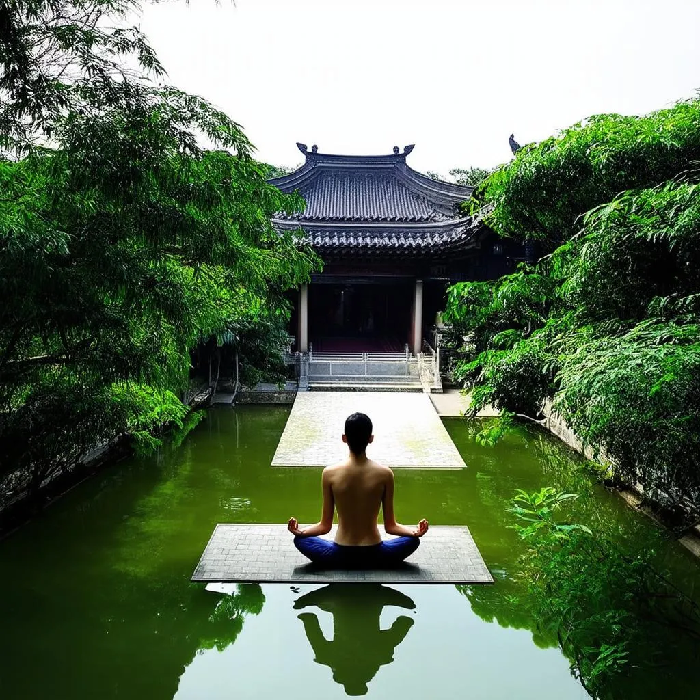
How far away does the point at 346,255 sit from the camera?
13125mm

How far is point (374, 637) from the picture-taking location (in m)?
3.27

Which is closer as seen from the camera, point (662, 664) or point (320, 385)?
point (662, 664)

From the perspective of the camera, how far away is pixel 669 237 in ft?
8.79

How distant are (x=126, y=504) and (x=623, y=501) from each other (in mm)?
4943

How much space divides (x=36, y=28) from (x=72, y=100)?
17.1 inches

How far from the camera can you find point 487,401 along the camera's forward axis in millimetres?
4418

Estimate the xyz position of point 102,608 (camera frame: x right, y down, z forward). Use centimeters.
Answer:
(-161, 168, 356)

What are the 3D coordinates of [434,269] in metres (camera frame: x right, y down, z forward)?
(2.04, -1.94, 13.28)

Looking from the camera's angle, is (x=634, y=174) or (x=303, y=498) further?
(x=303, y=498)

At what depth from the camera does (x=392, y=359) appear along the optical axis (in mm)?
12820

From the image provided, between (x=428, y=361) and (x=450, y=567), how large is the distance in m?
8.65

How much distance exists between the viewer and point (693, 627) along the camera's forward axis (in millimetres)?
3348

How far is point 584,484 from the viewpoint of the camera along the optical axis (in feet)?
18.0

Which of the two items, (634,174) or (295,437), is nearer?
(634,174)

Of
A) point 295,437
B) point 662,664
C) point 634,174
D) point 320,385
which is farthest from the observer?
point 320,385

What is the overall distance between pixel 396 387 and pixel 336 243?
3804mm

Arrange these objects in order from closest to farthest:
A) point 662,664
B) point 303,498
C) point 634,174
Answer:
1. point 662,664
2. point 634,174
3. point 303,498

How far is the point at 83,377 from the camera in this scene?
14.0 ft

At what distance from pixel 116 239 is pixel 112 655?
236cm

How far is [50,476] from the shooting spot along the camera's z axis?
5438 mm

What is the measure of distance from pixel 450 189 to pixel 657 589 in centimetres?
1358

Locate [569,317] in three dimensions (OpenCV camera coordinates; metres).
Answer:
(1.50, -0.22, 3.77)
